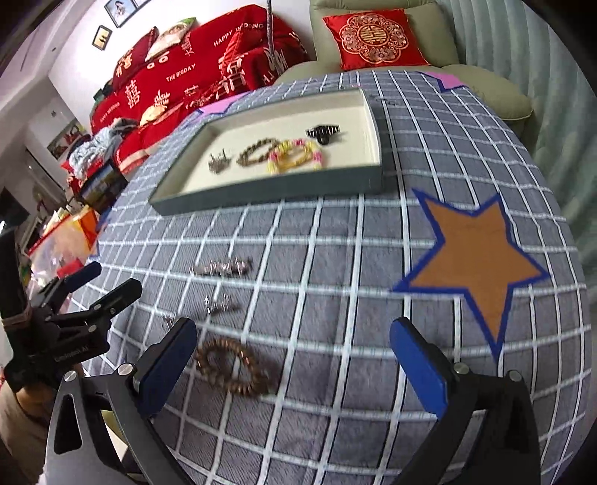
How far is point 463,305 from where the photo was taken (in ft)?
0.423

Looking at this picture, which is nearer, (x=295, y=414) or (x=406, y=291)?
(x=295, y=414)

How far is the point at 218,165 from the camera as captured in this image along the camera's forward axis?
11.72 inches

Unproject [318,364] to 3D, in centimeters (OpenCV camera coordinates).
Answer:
(1.8, 7.4, 14.2)

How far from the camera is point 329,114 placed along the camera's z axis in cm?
30.5

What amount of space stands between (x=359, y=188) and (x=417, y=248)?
7.6 centimetres

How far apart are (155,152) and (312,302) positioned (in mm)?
573

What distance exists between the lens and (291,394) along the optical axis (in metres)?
0.136

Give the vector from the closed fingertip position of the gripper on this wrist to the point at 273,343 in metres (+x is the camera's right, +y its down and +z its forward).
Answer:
(-0.015, 0.028, 0.030)

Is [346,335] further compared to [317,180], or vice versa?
[317,180]

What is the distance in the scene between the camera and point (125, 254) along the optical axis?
0.283m

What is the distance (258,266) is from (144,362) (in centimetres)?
13.6

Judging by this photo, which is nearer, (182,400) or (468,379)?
(468,379)

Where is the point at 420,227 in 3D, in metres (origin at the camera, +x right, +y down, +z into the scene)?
(0.107, -0.023, 0.170)

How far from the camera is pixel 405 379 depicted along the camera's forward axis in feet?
0.392

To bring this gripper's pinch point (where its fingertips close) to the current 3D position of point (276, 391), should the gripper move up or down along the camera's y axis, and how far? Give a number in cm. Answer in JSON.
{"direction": "down", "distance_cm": 5.9}

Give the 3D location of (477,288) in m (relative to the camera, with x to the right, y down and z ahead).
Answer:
(0.139, 0.025, 0.130)

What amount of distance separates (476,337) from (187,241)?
11.46 inches

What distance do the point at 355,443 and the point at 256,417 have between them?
7.2 centimetres

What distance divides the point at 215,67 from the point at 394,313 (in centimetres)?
180.0

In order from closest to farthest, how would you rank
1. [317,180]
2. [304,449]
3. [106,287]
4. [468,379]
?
[468,379] → [304,449] → [317,180] → [106,287]

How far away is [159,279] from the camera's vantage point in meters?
0.231

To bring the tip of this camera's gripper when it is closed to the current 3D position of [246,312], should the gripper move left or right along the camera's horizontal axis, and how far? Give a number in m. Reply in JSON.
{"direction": "left", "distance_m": 0.038}

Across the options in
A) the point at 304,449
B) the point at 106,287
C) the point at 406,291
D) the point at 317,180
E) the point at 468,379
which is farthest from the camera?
the point at 106,287

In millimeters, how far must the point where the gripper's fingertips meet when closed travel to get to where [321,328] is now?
36

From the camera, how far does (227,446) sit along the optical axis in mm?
124

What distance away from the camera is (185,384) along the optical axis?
15.9 centimetres
